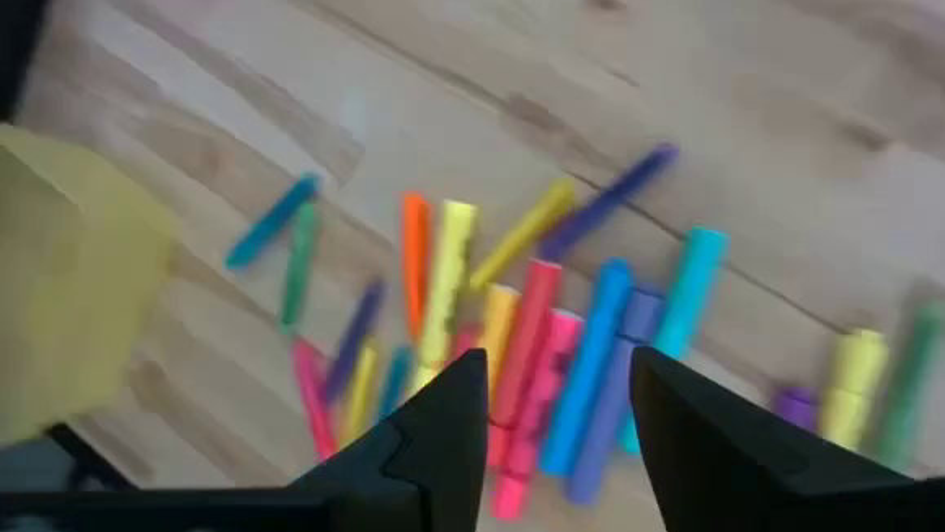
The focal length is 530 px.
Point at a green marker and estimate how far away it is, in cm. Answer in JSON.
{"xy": [299, 265], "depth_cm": 33.5}
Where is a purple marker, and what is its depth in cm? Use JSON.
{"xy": [640, 322], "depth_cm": 26.7}
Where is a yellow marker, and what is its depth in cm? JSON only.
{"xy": [552, 206], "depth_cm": 28.5}
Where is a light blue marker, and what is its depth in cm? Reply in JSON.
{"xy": [709, 242], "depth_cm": 25.6}
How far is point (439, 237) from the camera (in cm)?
29.6
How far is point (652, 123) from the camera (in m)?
0.271
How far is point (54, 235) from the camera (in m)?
0.397
